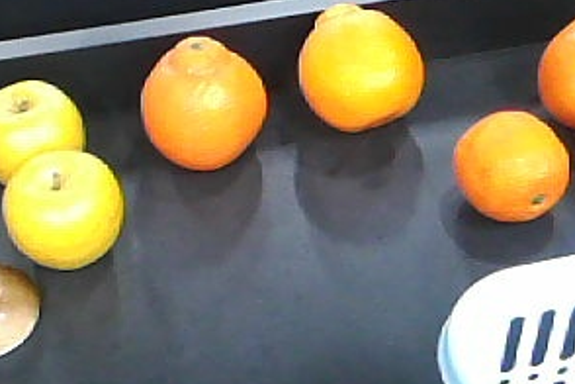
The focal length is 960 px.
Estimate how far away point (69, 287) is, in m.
0.665
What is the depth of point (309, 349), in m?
0.620
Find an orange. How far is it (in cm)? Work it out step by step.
Location: (362, 71)
Edges: (329, 8), (386, 121)
Size in pixels = sqrt((386 - 329)**2 + (121 - 8)**2) = 127 px
True size ~ 9.5 cm
Depth = focal length * true size / size in pixels = 960 * 9.5 / 127 = 71.8 cm
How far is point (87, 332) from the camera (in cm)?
64.0
